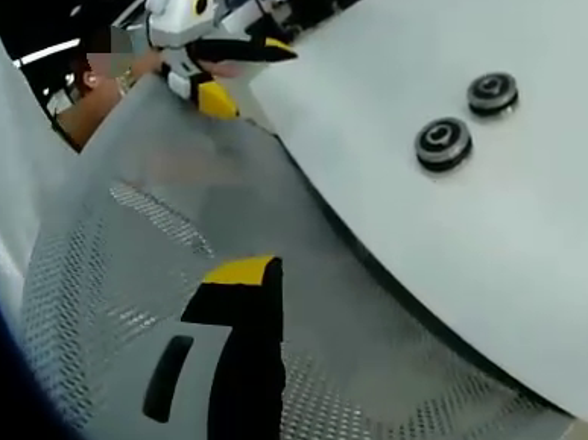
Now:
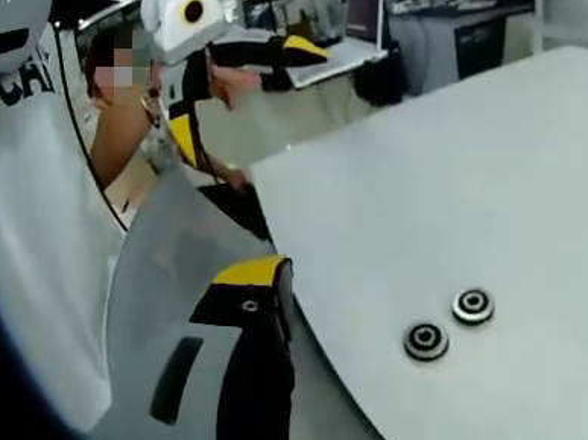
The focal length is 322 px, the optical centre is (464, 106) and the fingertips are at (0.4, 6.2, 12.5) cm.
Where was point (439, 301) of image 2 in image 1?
[452, 103]
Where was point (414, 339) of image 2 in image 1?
[427, 141]
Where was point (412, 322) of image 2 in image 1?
[424, 126]
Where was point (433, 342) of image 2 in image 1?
[450, 138]
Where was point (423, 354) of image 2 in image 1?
[439, 157]
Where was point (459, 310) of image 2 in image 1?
[476, 98]
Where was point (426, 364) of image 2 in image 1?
[443, 172]
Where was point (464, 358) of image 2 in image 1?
[487, 155]
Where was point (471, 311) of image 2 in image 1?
[490, 96]
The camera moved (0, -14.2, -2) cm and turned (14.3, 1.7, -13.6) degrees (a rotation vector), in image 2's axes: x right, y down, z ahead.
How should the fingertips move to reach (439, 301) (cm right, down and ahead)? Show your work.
In image 1: (452, 103)
Lens distortion: too large to triangulate
Depth by eye: about 29.7 cm
Right of the camera: about -2.6 cm
Down from the camera: about 20.8 cm
Offset = (right, down, depth) - fingertips = (-2.6, 20.8, 29.7) - (0.4, 6.2, 12.5) = (-3.0, 14.6, 17.2) cm
Would the fingertips close on that exact spot? no
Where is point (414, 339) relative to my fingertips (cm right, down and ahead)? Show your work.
In image 1: (427, 141)
Lens distortion: too large to triangulate
Depth by eye: about 23.8 cm
Right of the camera: about -4.6 cm
Down from the camera: about 21.5 cm
Offset = (right, down, depth) - fingertips = (-4.6, 21.5, 23.8) - (0.4, 6.2, 12.5) = (-5.0, 15.3, 11.3) cm
Would the fingertips close on that exact spot? no
